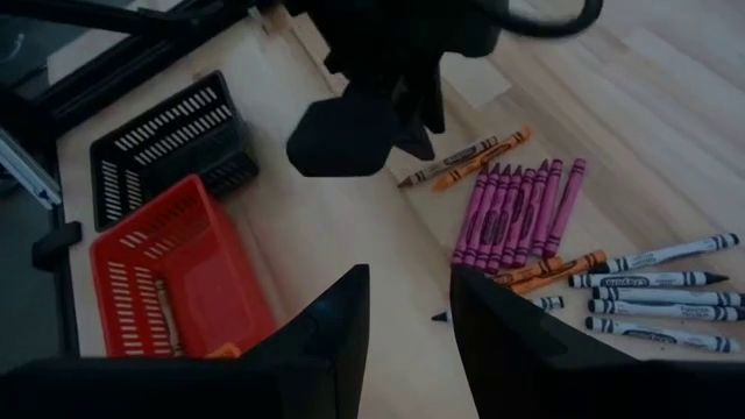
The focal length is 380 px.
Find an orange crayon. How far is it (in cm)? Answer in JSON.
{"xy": [524, 134], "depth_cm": 31.7}
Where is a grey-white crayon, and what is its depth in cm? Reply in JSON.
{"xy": [717, 343], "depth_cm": 22.5}
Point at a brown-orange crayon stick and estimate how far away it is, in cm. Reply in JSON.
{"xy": [580, 265], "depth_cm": 26.2}
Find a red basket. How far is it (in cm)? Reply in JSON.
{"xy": [175, 244], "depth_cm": 35.6}
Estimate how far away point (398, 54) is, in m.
0.218
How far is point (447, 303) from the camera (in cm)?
28.3
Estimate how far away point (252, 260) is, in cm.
34.1
